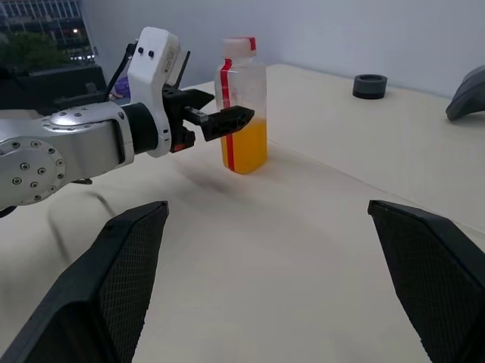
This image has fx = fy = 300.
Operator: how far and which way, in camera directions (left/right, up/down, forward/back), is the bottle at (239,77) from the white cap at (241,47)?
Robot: Left by 0.2 centimeters, down by 3.3 centimeters and forward by 0.1 centimeters
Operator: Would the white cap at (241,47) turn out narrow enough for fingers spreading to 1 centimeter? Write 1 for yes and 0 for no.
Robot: 0
